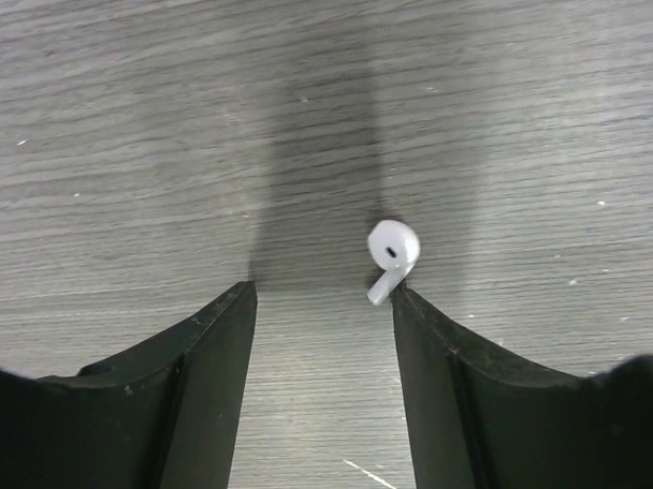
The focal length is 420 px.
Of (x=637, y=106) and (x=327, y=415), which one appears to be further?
(x=327, y=415)

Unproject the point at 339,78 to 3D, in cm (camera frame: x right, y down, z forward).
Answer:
(0.4, -4.6, 11.7)

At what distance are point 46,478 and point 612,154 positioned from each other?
0.146m

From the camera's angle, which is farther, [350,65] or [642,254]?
[642,254]

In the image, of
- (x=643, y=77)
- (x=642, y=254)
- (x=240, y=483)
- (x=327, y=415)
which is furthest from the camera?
(x=240, y=483)

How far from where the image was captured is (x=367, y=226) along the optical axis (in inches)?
5.46

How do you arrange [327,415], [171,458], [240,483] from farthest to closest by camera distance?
[240,483], [327,415], [171,458]

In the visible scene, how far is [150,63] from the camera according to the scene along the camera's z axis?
0.119 m

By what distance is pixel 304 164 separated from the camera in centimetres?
13.0

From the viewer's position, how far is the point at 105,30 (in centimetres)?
11.6

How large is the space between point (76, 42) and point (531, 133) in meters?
0.132

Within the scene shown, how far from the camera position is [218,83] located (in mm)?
120

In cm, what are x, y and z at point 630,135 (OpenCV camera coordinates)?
(8.7, -3.1, 11.8)

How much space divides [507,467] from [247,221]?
0.104m

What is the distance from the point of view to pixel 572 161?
0.404 feet

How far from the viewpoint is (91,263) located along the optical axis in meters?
0.155

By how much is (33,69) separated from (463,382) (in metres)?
0.142

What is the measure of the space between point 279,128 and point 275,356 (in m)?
0.092

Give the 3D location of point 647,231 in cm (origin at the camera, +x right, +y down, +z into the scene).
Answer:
(10.2, -0.4, 13.1)

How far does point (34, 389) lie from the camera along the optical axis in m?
0.042

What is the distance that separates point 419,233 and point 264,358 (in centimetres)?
8.1

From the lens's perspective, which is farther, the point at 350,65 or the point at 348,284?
the point at 348,284

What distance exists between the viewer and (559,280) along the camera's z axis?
0.467ft
